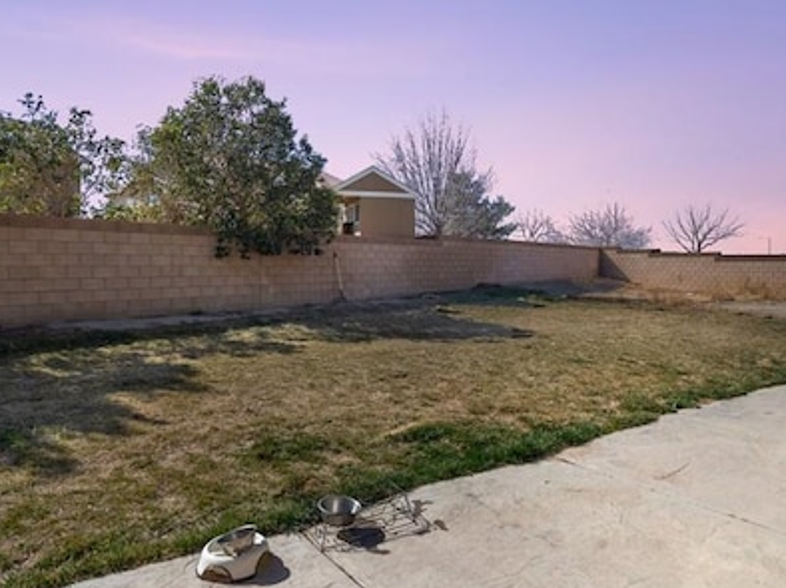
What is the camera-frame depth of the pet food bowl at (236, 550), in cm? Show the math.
Edges: (200, 552), (268, 552)
Real size across the view ≈ 27.6 cm
Size in the image = 268 - 200 = 68 px
Focal length ≈ 590 px
Depth = focal length × real size / size in the image = 590 × 27.6 / 68 = 239.5 cm
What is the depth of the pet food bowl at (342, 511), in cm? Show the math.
Edges: (317, 507), (361, 507)
Real size across the view ≈ 21.4 cm
Size in the image = 361 - 317 = 44 px
Depth = focal length × real size / size in the image = 590 × 21.4 / 44 = 287.0 cm
